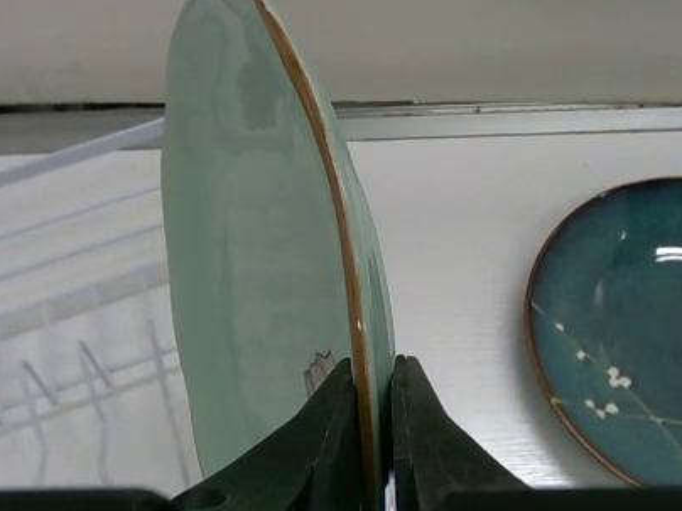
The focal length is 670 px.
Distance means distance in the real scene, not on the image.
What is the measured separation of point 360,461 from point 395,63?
1.428 feet

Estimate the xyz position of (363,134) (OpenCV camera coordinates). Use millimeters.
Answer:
(18, -91, 507)

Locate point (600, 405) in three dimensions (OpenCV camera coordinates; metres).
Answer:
(0.145, 0.084, 0.358)

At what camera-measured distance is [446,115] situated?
512 millimetres

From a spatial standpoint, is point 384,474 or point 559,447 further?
point 559,447

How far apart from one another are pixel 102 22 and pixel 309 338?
37.7cm

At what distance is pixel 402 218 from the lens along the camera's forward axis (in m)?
0.46

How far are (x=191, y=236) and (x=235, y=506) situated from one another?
0.18 meters

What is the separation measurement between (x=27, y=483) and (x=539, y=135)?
1.320 ft

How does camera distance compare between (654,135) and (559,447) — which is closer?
(559,447)

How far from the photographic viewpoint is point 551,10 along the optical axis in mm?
452

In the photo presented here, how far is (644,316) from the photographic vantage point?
38.8 cm

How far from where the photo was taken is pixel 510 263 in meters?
0.43

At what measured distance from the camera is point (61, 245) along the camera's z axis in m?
0.47

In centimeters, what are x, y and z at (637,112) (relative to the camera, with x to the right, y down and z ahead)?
(22.9, -11.1, 50.0)

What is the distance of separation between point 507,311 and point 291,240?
0.840 feet

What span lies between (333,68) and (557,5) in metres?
0.17

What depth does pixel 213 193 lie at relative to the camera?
8.91 inches

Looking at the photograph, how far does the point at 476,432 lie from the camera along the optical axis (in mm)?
371

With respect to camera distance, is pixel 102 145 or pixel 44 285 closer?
pixel 44 285

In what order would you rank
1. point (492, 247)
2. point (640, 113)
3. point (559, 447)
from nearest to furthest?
point (559, 447), point (492, 247), point (640, 113)

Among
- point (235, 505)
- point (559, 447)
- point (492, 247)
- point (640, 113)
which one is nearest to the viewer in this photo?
point (235, 505)

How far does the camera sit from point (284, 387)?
7.86 inches
